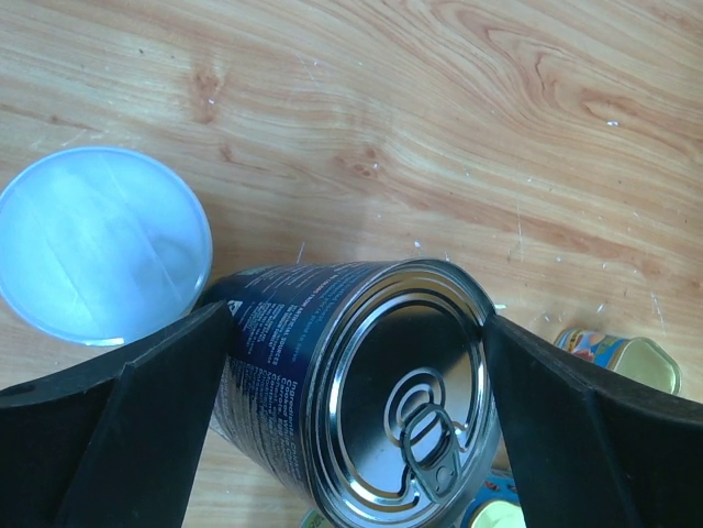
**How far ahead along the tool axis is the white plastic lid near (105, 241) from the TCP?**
14 millimeters

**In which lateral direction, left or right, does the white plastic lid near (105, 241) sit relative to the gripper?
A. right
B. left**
B

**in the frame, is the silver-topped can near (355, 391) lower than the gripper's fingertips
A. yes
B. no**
A

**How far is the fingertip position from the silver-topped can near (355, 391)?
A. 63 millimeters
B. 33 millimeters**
B

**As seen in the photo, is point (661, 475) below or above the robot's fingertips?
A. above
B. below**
B

